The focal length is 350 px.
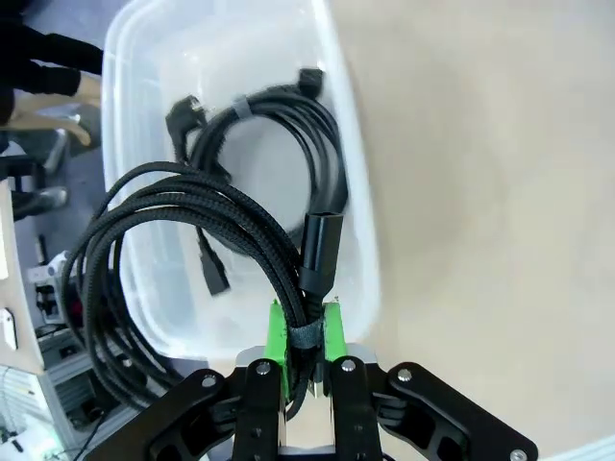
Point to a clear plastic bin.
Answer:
(359, 245)

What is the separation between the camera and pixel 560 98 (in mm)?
263

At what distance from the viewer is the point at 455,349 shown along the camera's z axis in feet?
1.034

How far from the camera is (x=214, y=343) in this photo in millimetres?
264

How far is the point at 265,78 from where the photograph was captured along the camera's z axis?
1.096ft

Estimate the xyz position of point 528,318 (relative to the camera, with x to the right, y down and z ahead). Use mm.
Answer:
(222, 82, 292)

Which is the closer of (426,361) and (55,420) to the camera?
(426,361)

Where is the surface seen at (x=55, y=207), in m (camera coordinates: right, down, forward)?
(-1.394, -0.157, 1.572)

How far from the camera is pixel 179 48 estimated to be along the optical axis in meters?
0.334

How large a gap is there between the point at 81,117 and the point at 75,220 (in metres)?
0.578

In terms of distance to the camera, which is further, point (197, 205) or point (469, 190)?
point (469, 190)

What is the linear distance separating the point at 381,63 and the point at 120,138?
258mm

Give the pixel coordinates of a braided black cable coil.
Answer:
(182,206)

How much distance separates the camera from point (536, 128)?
0.275 m

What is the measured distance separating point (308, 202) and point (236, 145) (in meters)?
0.103

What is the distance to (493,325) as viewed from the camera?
30.3 centimetres

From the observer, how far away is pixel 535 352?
291 mm

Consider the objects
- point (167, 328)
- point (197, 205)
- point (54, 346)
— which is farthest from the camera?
point (54, 346)

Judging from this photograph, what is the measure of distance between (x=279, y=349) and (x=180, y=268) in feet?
0.817
